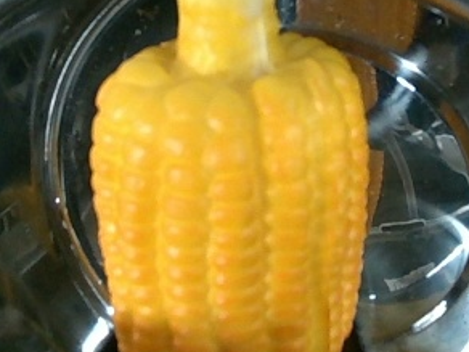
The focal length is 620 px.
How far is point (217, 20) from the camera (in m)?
0.106
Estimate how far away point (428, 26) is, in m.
0.184
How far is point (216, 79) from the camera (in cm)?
10.7
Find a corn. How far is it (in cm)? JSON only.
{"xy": [228, 129], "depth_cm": 10.2}
